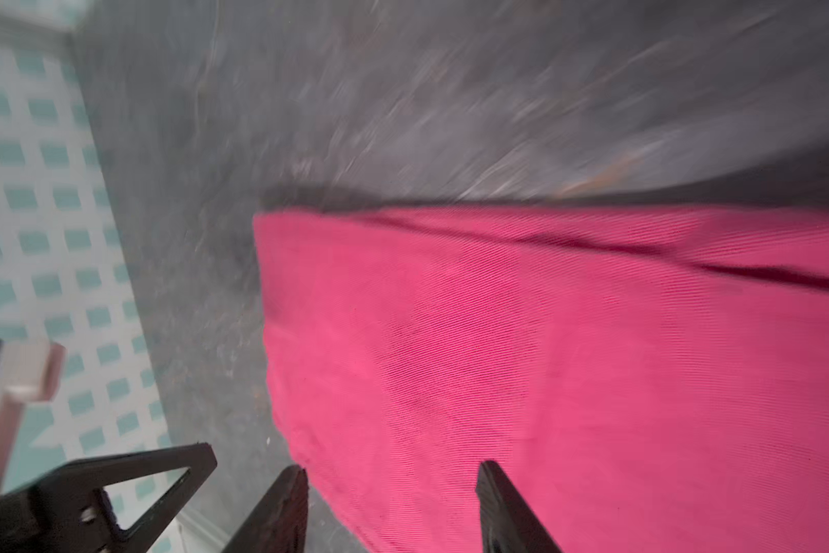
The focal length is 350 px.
The cloth @ (572, 373) is located 0.131 m from the end effector's fingertips.
